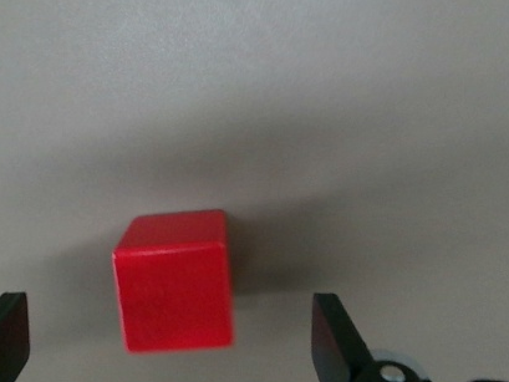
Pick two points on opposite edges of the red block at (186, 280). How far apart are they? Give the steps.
Real size ≈ 4.8 cm
Edges: (118, 286), (229, 277)
Apparent size = √((229 − 118)² + (286 − 277)²) = 111 px
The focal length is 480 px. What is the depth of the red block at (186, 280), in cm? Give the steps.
Distance from the camera = focal length × real size / apparent size = 480 × 4.8 / 111 = 20.8 cm
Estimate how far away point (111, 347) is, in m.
0.265
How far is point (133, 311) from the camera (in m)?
0.208
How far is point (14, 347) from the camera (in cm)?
14.0
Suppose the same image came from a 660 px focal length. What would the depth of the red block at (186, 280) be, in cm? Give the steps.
Distance from the camera = focal length × real size / apparent size = 660 × 4.8 / 111 = 28.5 cm
